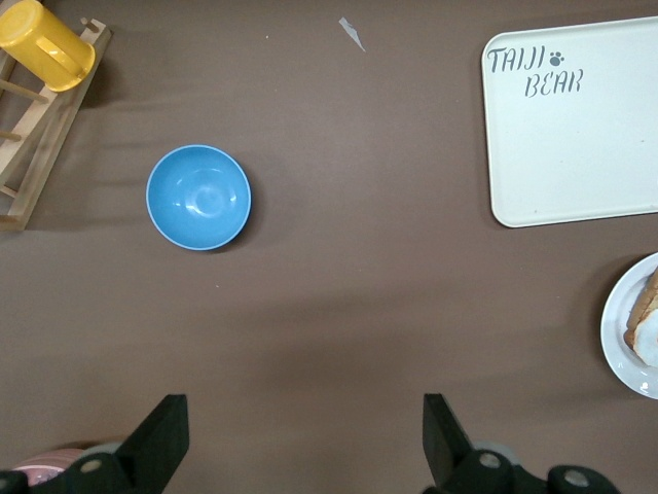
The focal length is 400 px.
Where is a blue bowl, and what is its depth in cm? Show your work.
Position in the image: (197, 187)
Endpoints: (146, 197), (250, 197)
Span in pixels = 250 - 146 = 104 px
Physical span ≈ 13.2 cm
Depth = focal length × physical span / span in pixels = 400 × 13.2 / 104 = 50.8 cm
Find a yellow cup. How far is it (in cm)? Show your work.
Position in the image: (35, 36)
Endpoints: (25, 67), (62, 23)
Span in pixels = √((62 - 25)² + (67 - 23)²) = 57 px
Physical span ≈ 6.6 cm
Depth = focal length × physical span / span in pixels = 400 × 6.6 / 57 = 46.3 cm
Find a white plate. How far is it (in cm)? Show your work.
Position in the image: (572, 95)
Endpoints: (568, 27), (581, 220)
Span in pixels = √((581 - 568)² + (220 - 27)²) = 193 px
Physical span ≈ 26.6 cm
Depth = focal length × physical span / span in pixels = 400 × 26.6 / 193 = 55.1 cm
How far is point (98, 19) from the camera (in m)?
0.538
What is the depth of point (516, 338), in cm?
58.7
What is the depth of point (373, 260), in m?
0.573
